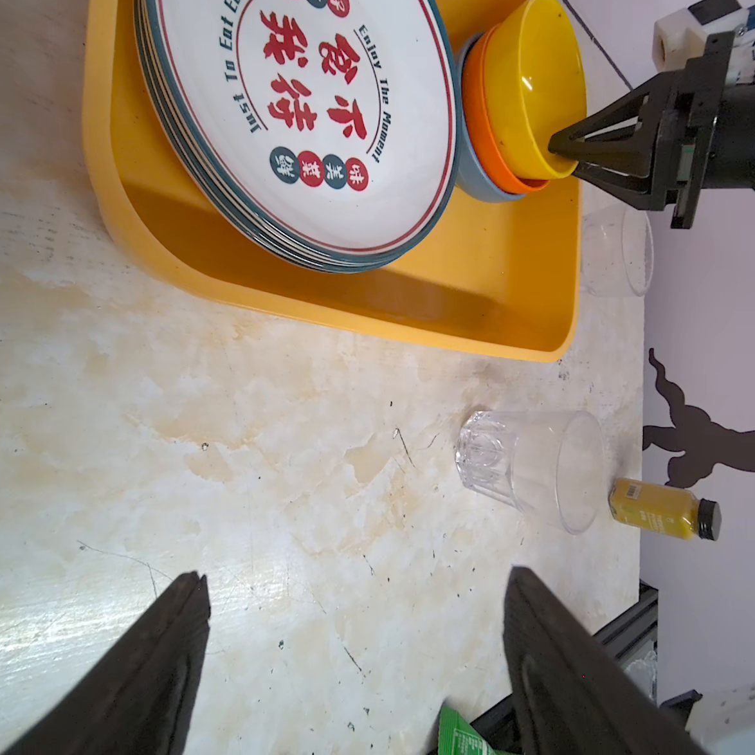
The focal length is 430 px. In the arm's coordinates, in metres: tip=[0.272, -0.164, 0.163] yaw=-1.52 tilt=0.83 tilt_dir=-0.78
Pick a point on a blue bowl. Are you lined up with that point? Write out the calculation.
Blue bowl: at (482, 188)
Spot straight below the gripper: (150, 477)
Gap right in the image ≈ 0.224 m
Gap up in the image ≈ 0.180 m
Image right, in the arm's axes = (cos(yaw), sin(yaw)) = (cos(-1.52), sin(-1.52)) = (0.051, -0.999)
Image up, in the arm's axes = (-sin(yaw), cos(yaw)) = (0.999, 0.051)
Move = gap right · image right + gap up · image up = 0.224 · (0.051, -0.999) + 0.180 · (0.999, 0.051) = (0.191, -0.215) m
Target = tip + move = (0.272, -0.164) + (0.191, -0.215) = (0.463, -0.379) m
Length of the move = √(0.191² + (-0.215)²) = 0.288 m
Lined up (within 0.02 m)? 0.288 ≥ 0.02, so no
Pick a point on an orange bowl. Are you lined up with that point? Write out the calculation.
Orange bowl: at (478, 117)
Spot straight below the gripper: (150, 477)
Gap right in the image ≈ 0.187 m
Gap up in the image ≈ 0.209 m
Image right, in the arm's axes = (cos(yaw), sin(yaw)) = (cos(-1.52), sin(-1.52)) = (0.051, -0.999)
Image up, in the arm's axes = (-sin(yaw), cos(yaw)) = (0.999, 0.051)
Move = gap right · image right + gap up · image up = 0.187 · (0.051, -0.999) + 0.209 · (0.999, 0.051) = (0.218, -0.176) m
Target = tip + move = (0.272, -0.164) + (0.218, -0.176) = (0.490, -0.340) m
Length of the move = √(0.218² + (-0.176)²) = 0.280 m
Lined up (within 0.02 m)? 0.280 ≥ 0.02, so no
